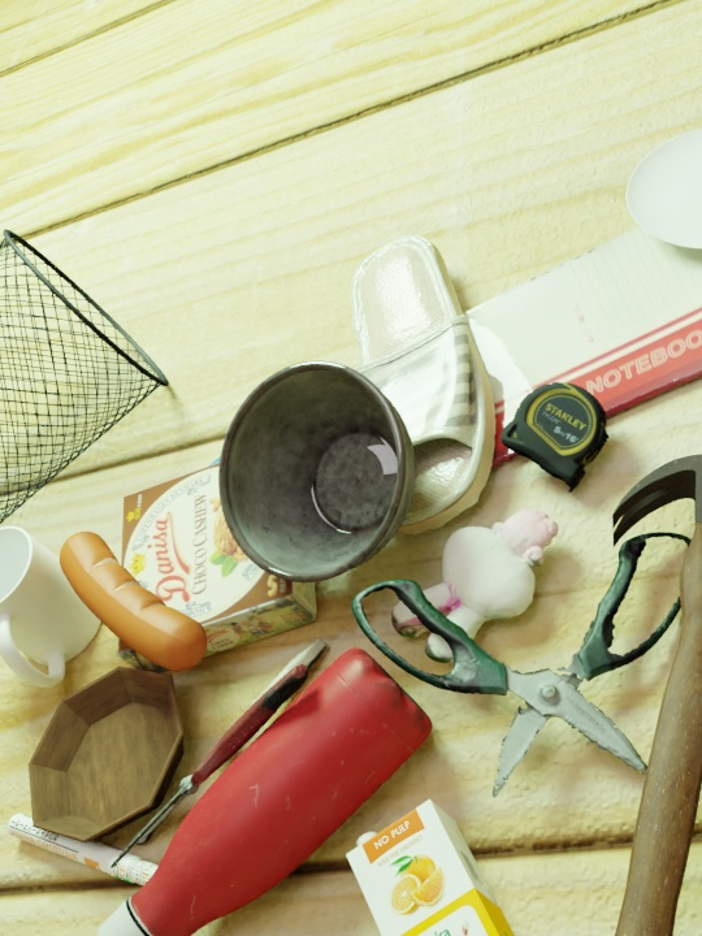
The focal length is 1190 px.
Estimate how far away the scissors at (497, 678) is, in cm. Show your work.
Edge pixels: (352, 610), (679, 610)
Real size across the view ≈ 19.5 cm
Size in the image = 679 - 352 = 327 px
Depth = focal length * real size / size in the image = 1190 * 19.5 / 327 = 71.0 cm
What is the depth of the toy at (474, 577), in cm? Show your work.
Edge pixels: (541, 512), (427, 656)
Real size across the view ≈ 11.8 cm
Size in the image = sqrt((541 - 427)^2 + (656 - 512)^2) = 184 px
Depth = focal length * real size / size in the image = 1190 * 11.8 / 184 = 76.3 cm
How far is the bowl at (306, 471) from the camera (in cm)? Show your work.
Edge pixels: (317, 362), (317, 582)
Real size across the view ≈ 14.8 cm
Size in the image = 582 - 362 = 220 px
Depth = focal length * real size / size in the image = 1190 * 14.8 / 220 = 80.1 cm
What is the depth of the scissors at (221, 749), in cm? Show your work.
Edge pixels: (325, 644), (113, 862)
Real size across the view ≈ 19.6 cm
Size in the image = sqrt((325 - 113)^2 + (862 - 644)^2) = 304 px
Depth = focal length * real size / size in the image = 1190 * 19.6 / 304 = 76.7 cm
